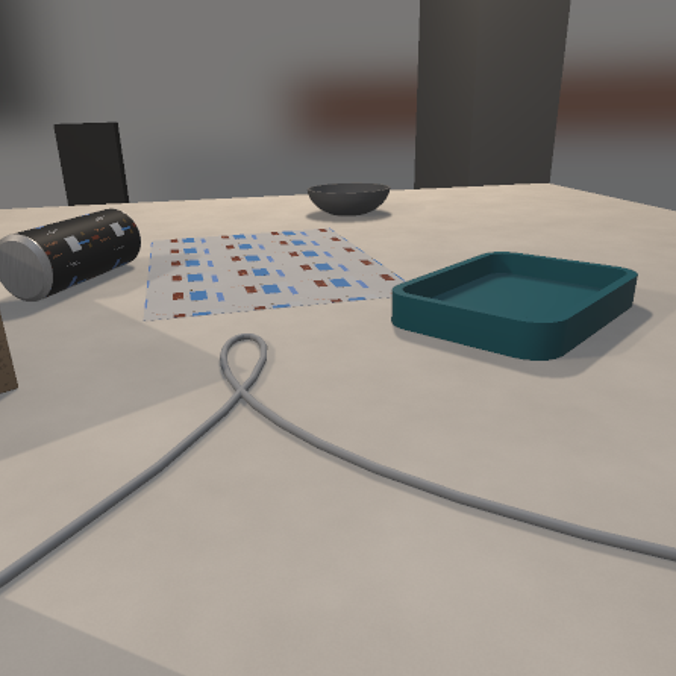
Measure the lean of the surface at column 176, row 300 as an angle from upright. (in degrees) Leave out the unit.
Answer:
90
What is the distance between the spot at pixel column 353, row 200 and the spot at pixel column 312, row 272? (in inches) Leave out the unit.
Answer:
10.8
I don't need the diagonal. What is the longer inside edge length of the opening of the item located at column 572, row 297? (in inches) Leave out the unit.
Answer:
5.6
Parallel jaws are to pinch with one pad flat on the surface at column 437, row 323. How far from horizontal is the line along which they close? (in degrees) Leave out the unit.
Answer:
0
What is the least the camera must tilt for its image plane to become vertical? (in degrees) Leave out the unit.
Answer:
20
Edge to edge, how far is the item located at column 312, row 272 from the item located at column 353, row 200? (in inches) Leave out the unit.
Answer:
2.6
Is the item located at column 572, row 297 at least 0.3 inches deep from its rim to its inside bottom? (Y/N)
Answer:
Y.
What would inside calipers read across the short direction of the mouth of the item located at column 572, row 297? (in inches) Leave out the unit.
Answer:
4.1
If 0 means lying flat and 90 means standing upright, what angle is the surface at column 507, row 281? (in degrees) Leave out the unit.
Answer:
1
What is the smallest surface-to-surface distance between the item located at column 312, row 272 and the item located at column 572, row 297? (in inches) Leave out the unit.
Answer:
0.6
